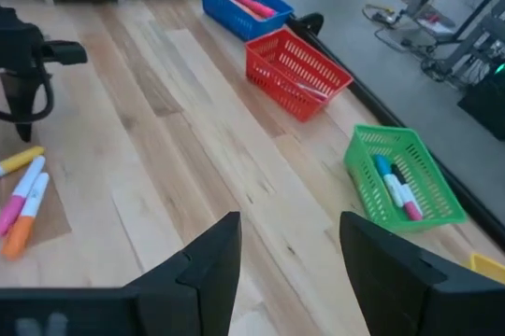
The lateral and vertical move bringing the gripper in line with the orange cap near column 16, row 239 is 22.5 centimeters to the left and 9.4 centimeters down.
The sideways correction needed to align the end effector with the green basket near column 395, row 143 is 19.2 centimeters to the right.
Measured at the fingertips, my distance to the pink cap near column 10, row 211 is 28.8 centimeters.
For the fingertips to be even with the green basket near column 395, row 143, the arm must advance 35.0 centimeters.
Moving straight along its axis, the tool tip reaches the level of the orange cap near column 16, row 239 after 12.7 centimeters.
